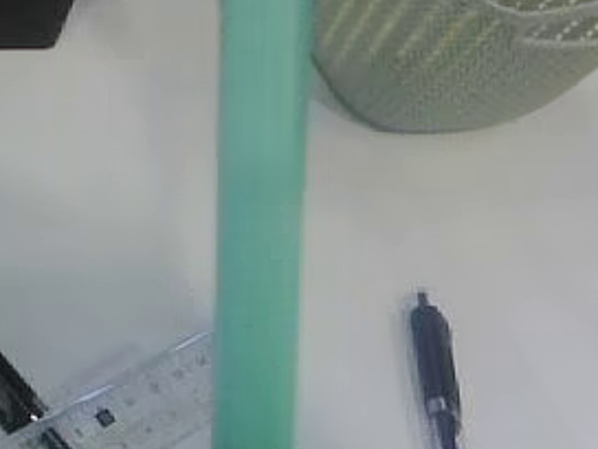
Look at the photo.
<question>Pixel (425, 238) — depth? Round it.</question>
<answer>The depth is 48 centimetres.</answer>
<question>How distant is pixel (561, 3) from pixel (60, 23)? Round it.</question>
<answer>Around 27 centimetres, point to point.</answer>
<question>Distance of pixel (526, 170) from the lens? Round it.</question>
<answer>About 54 centimetres from the camera.</answer>
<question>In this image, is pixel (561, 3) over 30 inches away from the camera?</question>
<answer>No.</answer>
